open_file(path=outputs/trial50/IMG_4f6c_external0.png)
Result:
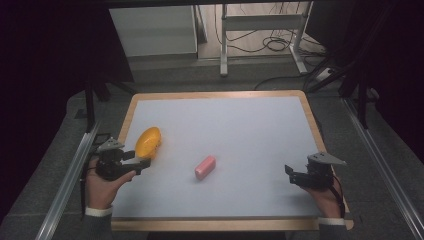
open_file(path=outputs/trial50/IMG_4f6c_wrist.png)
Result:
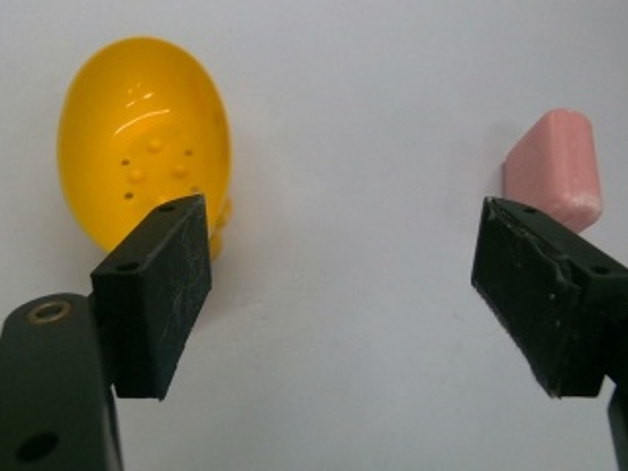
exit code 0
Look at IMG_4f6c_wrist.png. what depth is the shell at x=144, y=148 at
I'd estimate 8.7 in.

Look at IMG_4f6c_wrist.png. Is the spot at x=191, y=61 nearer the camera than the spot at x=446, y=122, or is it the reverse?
It looks like the spot at x=191, y=61 is nearer.

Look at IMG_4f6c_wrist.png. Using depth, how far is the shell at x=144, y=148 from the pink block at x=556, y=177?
Estimated: 8.6 in.

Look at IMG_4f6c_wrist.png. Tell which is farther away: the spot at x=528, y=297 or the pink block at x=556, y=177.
The pink block at x=556, y=177 is the farther one.

